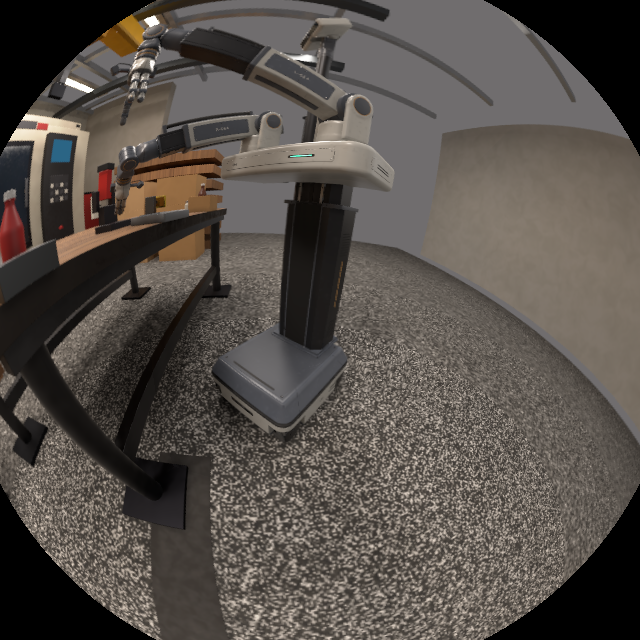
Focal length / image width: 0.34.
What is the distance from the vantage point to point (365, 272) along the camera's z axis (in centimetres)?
337.5

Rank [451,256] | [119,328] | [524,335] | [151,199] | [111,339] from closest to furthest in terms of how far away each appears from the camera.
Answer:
[151,199]
[111,339]
[119,328]
[524,335]
[451,256]

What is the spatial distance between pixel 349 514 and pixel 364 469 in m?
0.222

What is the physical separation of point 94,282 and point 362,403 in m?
1.236

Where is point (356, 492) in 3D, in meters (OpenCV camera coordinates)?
(0.147, 0.696, 0.672)

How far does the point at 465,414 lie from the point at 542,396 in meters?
1.172

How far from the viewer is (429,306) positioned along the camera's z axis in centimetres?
252.0

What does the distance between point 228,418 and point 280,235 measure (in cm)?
559.3

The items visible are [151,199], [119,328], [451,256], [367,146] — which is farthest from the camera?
[451,256]

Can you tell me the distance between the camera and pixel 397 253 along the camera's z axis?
5818 mm

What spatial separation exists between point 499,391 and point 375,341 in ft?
3.763

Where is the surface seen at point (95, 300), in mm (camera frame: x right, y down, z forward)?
(-1834, -159, 1080)

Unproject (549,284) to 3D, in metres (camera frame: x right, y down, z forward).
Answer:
(4.594, -0.711, 2.531)

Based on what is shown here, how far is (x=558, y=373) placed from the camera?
146.8cm

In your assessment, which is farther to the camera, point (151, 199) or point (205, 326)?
point (205, 326)

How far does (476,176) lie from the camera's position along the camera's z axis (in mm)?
3858

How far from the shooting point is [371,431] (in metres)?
0.953

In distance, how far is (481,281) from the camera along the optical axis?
4380mm

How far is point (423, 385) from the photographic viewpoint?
127.4cm

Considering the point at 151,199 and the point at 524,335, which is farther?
the point at 524,335

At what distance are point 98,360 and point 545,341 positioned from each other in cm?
554.8

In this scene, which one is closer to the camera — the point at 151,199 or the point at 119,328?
the point at 151,199

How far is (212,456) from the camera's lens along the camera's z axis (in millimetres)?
714
